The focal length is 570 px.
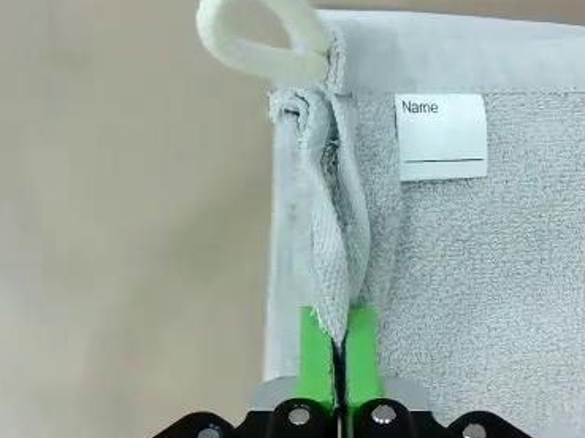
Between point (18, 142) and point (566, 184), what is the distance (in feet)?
0.849

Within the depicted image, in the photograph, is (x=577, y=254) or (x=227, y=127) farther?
(x=227, y=127)

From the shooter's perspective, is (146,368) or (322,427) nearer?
(322,427)

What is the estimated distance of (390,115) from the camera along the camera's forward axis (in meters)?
0.164

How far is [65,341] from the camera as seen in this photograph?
0.297 m

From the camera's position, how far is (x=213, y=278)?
25.5 centimetres

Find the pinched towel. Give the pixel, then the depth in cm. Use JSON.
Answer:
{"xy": [558, 254], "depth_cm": 16.7}

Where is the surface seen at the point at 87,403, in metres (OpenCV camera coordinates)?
(-0.117, 0.106, 0.303)

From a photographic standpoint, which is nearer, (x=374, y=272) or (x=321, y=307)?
(x=321, y=307)

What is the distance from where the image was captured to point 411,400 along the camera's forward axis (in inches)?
4.34

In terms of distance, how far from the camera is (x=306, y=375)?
11.8 centimetres

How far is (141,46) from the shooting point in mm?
243

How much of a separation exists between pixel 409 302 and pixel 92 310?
0.590ft

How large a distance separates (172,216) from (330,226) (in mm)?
127

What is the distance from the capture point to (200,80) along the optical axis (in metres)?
0.237

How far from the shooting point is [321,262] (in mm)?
143

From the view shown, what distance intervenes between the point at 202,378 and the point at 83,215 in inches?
3.89

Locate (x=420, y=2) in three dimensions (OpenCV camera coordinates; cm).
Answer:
(4.8, -8.1, 20.1)
